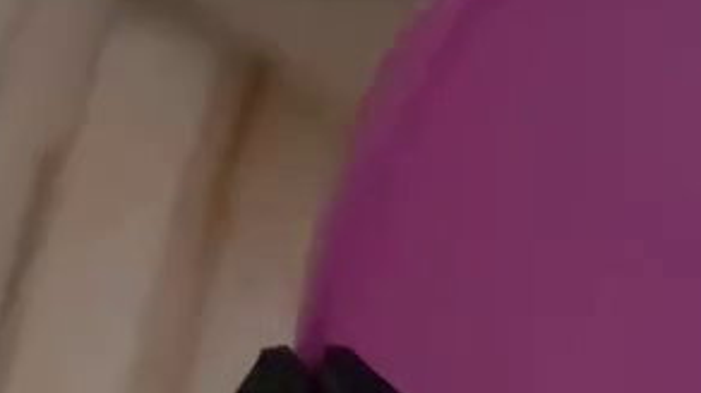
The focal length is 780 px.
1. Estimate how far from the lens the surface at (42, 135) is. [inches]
10.7in.
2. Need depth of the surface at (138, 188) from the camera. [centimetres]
28.3cm.
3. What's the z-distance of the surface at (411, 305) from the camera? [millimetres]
113mm.
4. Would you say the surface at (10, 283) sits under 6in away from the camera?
No.
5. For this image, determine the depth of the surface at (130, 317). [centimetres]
28.6cm.
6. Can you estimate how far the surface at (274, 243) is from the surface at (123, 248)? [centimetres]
5.8cm.
